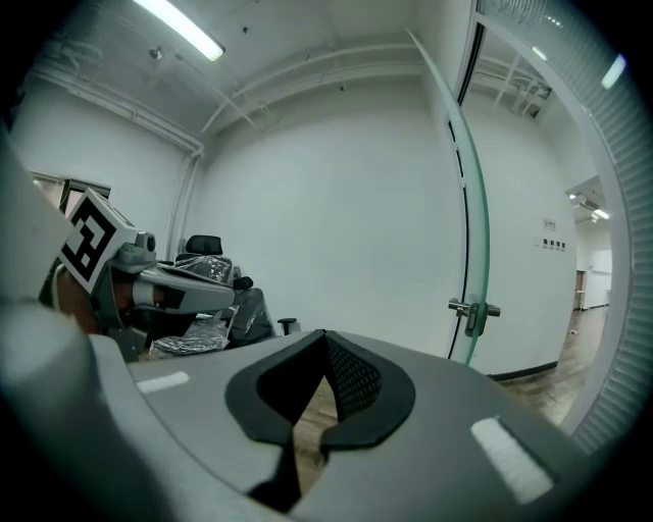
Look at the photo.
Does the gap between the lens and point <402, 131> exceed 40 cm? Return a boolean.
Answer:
true
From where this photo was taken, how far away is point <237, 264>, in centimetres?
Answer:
It's 164.4 cm away.
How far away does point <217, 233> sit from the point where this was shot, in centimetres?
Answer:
It's 179.7 cm away.
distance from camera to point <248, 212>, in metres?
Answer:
It's roughly 1.626 m from the lens.
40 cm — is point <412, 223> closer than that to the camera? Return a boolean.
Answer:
false
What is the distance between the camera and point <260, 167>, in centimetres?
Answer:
I'd say 162.5 cm.
